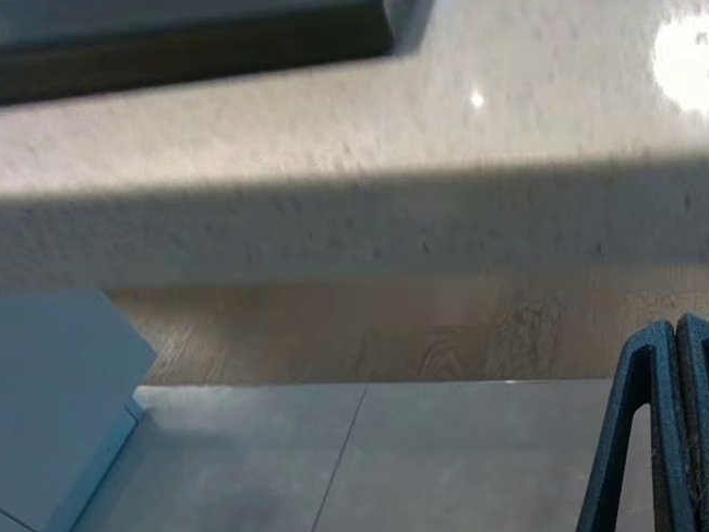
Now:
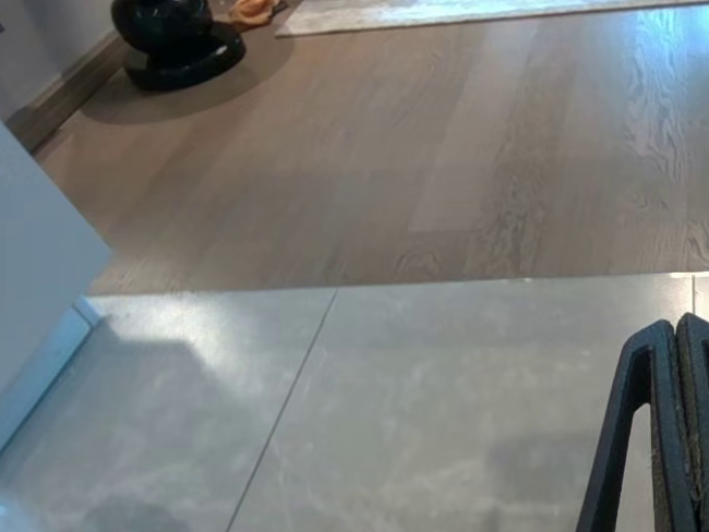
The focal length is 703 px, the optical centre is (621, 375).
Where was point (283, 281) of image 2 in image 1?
[315, 376]
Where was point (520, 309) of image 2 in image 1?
[539, 411]
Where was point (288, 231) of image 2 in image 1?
[317, 323]
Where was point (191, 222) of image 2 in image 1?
[224, 310]
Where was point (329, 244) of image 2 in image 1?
[357, 338]
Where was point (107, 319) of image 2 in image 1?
[150, 412]
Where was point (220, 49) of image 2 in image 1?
hidden
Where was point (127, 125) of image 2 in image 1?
hidden
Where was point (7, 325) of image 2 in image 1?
[67, 437]
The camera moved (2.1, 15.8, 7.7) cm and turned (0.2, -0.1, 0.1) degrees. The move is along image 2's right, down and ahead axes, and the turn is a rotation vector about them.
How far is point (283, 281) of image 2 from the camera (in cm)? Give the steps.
Same point in image 1: (315, 376)
Lens distortion: small
Without the rotation = (315, 376) rotated by (-0.2, 0.1, -0.1) degrees = (316, 379)
Parallax in y = 379 − 281 = 98 px
Pixels from centre = 379 − 375 = 4 px
Depth = (focal length × move down − pixels from centre × move ahead) / parallax = (703 × 15.8 − 4 × 7.7) / 98 = (11107.4 − 30.8) / 98 = 11076.6 / 98 = 113.0 cm
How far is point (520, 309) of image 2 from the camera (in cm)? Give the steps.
Same point in image 1: (539, 411)
Lens distortion: small
Without the rotation = (539, 411) rotated by (-0.2, 0.1, -0.1) degrees = (540, 414)
Parallax in y = 414 − 309 = 105 px
Pixels from centre = 414 − 375 = 39 px
Depth = (focal length × move down − pixels from centre × move ahead) / parallax = (703 × 15.8 − 39 × 7.7) / 105 = (11107.4 − 300.3) / 105 = 10807.1 / 105 = 102.9 cm
